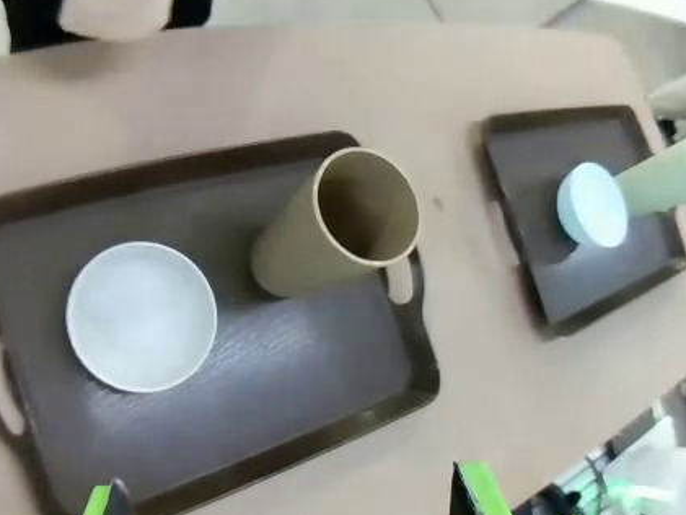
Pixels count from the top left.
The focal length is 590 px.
Operator: Compared with the dark tray at (315, 380), is the spot at (496, 380) farther from the camera? Answer yes or no.
Robot: yes
Operator: In terms of distance from the camera, does the white bowl at (144, 315) exceed the spot at (633, 504)? Answer yes or no.
Robot: no
Operator: What depth would a depth sensor at the camera report for the spot at (481, 357)?
Robot: 63.9 cm
Operator: Does the spot at (532, 98) appear closer to the camera than the spot at (411, 367) in this picture? Answer yes or no.
Robot: no
Operator: Would you say the spot at (473, 343) sits under 40 cm away from the camera? Answer yes or no.
Robot: no
Operator: how far is it the spot at (481, 357) to the dark tray at (315, 380)
Robot: 20.8 cm
Operator: Distance from camera to the spot at (481, 154): does it exceed 170 cm? Answer yes or no.
Robot: no
